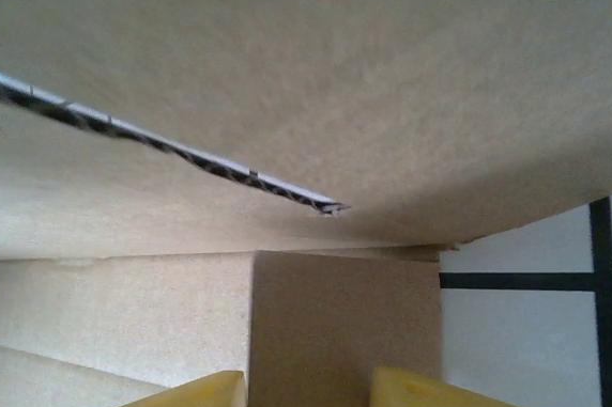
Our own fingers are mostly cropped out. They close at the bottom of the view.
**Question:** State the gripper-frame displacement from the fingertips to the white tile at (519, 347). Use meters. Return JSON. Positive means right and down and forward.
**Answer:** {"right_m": 0.048, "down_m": -0.007, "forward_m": 0.006}

